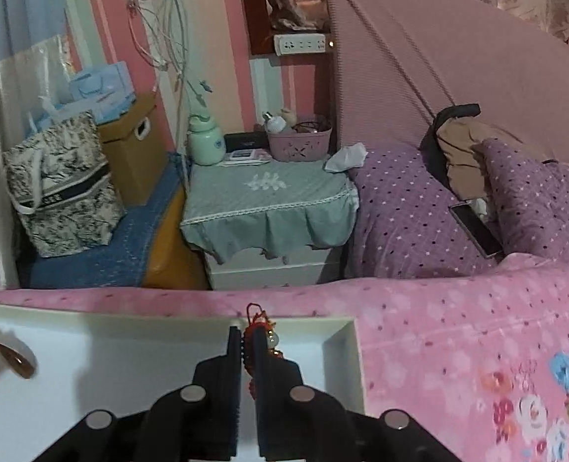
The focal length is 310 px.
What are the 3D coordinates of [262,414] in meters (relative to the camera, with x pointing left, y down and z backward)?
(0.005, 0.049, -0.071)

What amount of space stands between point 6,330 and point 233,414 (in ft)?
0.918

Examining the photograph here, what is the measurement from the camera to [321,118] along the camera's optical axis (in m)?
0.936

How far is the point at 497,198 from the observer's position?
0.628 metres

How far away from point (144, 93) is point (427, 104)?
852 millimetres

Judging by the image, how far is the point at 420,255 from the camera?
0.597m

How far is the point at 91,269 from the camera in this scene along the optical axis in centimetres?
60.3

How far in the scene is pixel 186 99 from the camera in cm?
86.0

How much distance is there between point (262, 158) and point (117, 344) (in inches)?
31.54

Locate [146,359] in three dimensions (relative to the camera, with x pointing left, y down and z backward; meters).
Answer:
(0.096, 0.090, -0.185)

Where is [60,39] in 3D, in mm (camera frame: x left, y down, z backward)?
(660, -625, -621)

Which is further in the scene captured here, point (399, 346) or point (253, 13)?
point (253, 13)

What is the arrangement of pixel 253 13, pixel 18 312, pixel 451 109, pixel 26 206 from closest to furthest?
pixel 18 312 → pixel 26 206 → pixel 253 13 → pixel 451 109

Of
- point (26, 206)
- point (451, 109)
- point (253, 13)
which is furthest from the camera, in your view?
point (451, 109)

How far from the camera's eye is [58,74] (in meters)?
0.693

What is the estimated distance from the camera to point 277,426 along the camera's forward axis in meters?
0.068

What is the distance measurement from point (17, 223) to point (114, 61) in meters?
0.565

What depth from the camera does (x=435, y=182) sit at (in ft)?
2.417

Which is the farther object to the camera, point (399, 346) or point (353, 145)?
point (353, 145)

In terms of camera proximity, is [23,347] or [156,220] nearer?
[23,347]

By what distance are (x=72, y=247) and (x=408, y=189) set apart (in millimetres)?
850

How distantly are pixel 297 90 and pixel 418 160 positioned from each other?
421 millimetres

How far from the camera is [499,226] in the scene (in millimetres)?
615
